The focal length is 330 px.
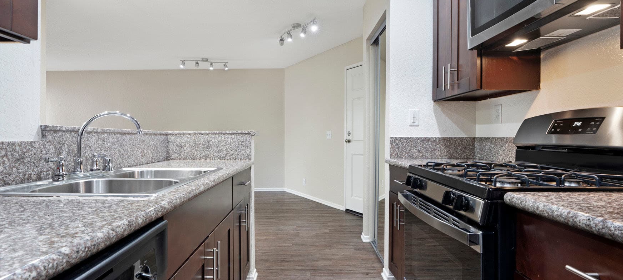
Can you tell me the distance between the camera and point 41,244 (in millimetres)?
462

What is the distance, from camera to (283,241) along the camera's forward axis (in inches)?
123

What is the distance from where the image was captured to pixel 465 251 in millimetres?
1152

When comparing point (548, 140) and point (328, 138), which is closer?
point (548, 140)

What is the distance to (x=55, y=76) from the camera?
596 cm

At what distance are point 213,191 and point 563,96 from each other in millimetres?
1634

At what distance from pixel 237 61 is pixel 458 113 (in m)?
4.12

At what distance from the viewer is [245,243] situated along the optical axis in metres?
2.02

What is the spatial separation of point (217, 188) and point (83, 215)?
28.1 inches

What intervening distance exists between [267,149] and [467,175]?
16.2ft

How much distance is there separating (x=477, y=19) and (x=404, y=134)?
32.3 inches

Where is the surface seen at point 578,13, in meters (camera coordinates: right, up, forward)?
(0.92, 0.44, 1.18)

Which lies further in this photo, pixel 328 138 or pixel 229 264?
pixel 328 138

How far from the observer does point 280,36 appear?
13.5 ft

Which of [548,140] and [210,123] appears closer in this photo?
[548,140]

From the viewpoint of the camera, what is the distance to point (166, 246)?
79 centimetres

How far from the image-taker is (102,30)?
376cm

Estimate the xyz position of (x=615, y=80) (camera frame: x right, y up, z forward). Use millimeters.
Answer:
(1167, 231, 1323)

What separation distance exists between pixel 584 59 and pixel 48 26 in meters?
4.71

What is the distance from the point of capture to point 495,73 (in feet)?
5.67

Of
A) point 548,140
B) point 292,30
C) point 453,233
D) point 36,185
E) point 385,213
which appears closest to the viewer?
point 36,185

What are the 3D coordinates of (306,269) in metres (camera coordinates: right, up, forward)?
(-0.04, -0.97, 2.51)

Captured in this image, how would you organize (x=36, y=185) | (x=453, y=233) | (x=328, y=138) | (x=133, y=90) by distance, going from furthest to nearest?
1. (x=133, y=90)
2. (x=328, y=138)
3. (x=453, y=233)
4. (x=36, y=185)
